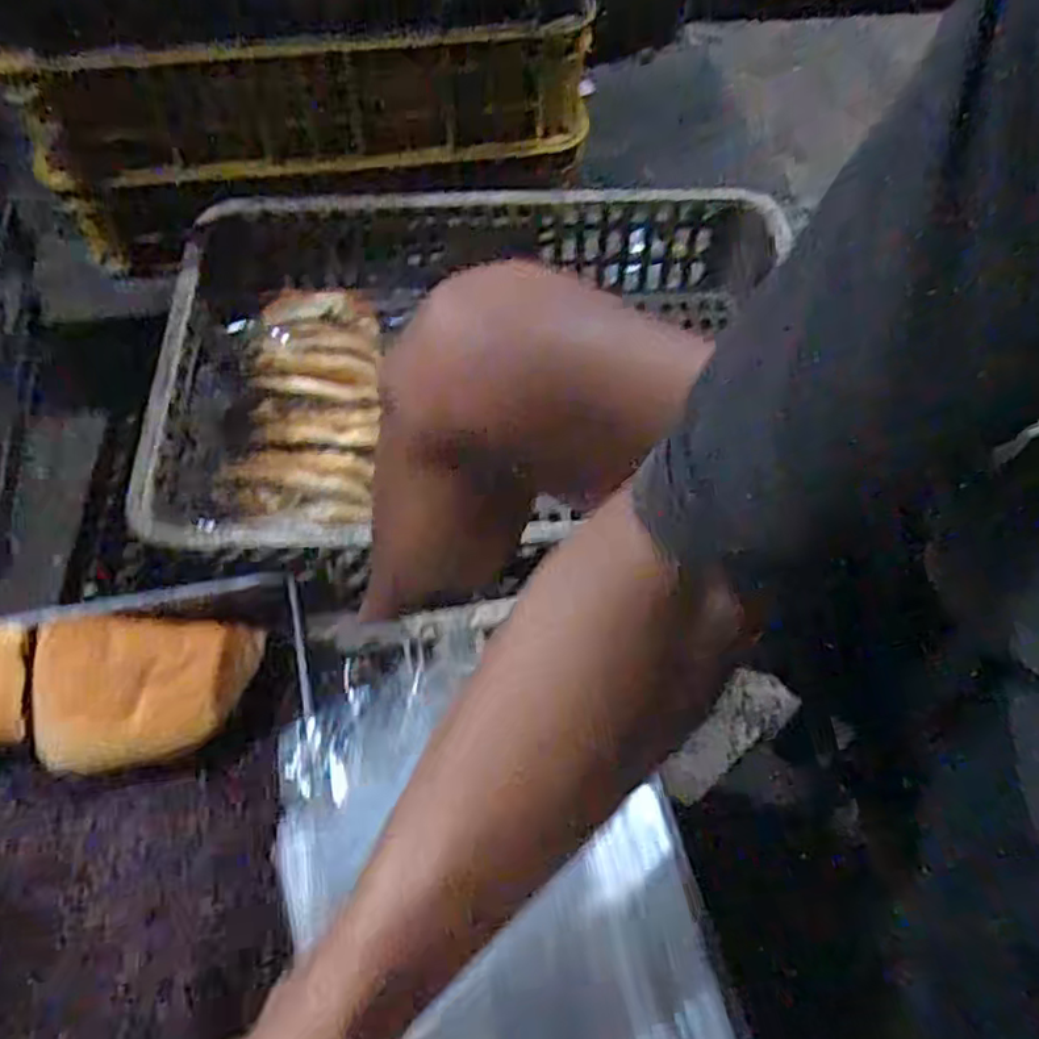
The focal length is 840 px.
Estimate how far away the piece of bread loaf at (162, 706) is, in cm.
46.4
